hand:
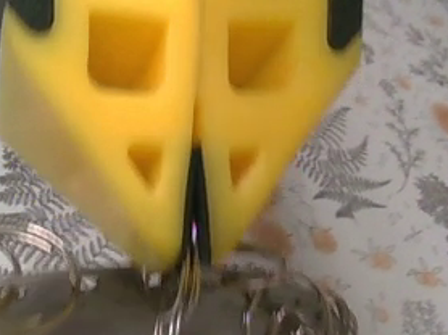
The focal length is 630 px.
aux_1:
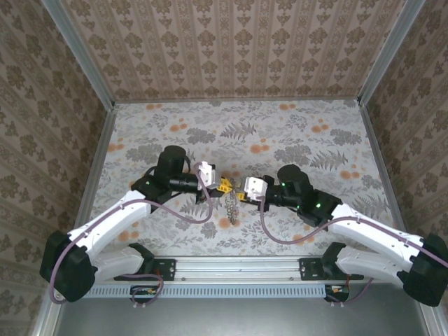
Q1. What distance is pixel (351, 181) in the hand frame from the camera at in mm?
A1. 468

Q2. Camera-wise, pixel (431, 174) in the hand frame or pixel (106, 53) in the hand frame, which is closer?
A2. pixel (106, 53) in the hand frame

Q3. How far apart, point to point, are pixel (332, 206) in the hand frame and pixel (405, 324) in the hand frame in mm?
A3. 90

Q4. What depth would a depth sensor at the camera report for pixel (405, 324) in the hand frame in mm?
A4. 405

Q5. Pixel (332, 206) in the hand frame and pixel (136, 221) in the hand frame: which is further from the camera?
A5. pixel (332, 206) in the hand frame

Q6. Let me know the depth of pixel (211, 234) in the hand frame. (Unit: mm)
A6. 86

